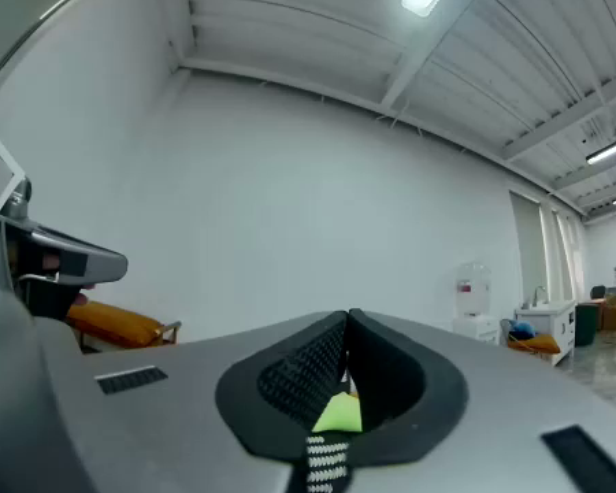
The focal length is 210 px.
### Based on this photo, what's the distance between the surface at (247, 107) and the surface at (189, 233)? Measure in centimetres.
That's roughly 110.8 cm.

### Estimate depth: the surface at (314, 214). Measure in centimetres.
150.5 cm or so.

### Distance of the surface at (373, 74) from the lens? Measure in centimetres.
Close to 139.6 cm.

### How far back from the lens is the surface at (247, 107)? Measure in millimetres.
1522 mm from the camera.

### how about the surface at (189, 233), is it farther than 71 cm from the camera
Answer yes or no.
yes

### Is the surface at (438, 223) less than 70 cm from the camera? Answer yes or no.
no

